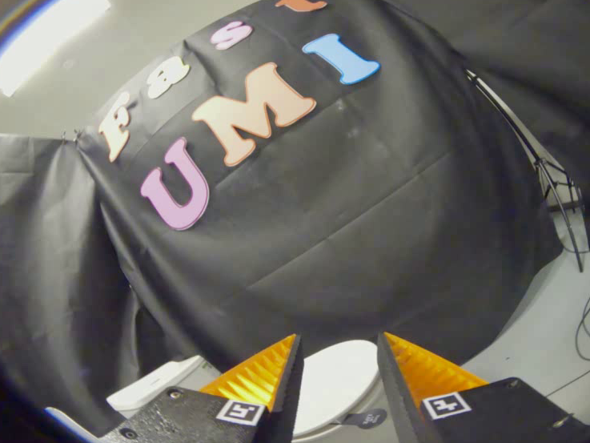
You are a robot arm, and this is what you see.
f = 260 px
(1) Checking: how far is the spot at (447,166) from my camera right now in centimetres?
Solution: 63.8 cm
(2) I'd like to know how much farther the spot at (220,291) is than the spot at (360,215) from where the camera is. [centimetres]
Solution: 11.2 cm
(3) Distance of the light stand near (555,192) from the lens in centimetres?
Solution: 59.8 cm
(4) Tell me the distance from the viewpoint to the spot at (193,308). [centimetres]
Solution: 83.6 cm
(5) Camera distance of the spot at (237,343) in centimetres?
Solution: 79.9 cm
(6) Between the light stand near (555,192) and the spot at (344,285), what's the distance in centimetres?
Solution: 92.7 cm
